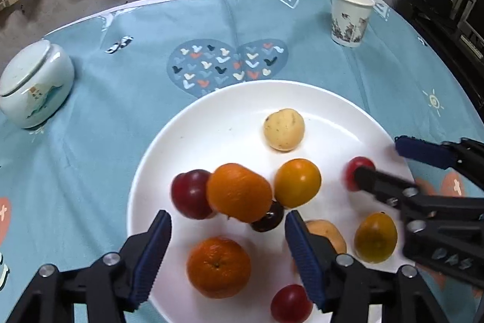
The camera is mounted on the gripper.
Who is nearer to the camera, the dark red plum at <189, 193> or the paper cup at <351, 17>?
The dark red plum
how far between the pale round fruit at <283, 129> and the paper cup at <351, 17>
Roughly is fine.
23cm
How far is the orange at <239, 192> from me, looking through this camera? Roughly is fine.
14cm
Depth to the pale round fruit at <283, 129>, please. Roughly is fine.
20cm
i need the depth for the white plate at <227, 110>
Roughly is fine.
23cm
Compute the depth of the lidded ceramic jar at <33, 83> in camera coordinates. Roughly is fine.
21cm
